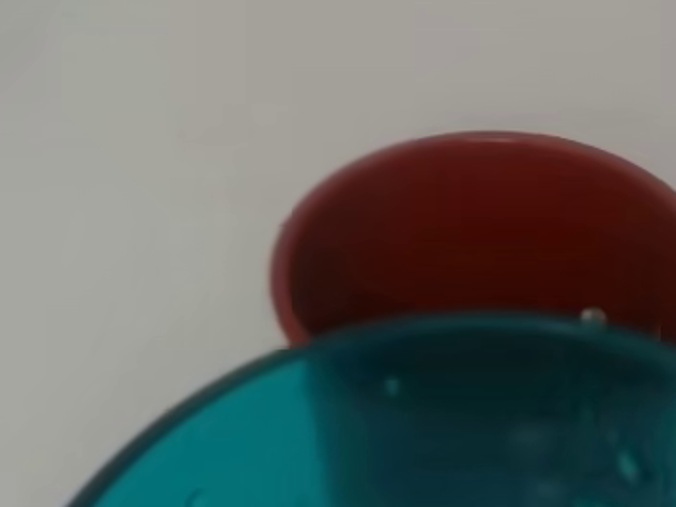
The depth of pixel (567, 173) is 9.5 in.
The camera sees the red-brown cup seen at (496, 252) at a depth of 10.2 in.
Depth-wise, of pixel (484, 237) and pixel (646, 150), the nearer is pixel (484, 237).
From where the picture was taken, pixel (315, 221) is about 9.3 in away.
The camera's distance to pixel (469, 219) comes out to 10.0 in.
Straight-line distance, the red-brown cup seen at (496, 252) to pixel (484, 237): 0.2 in.
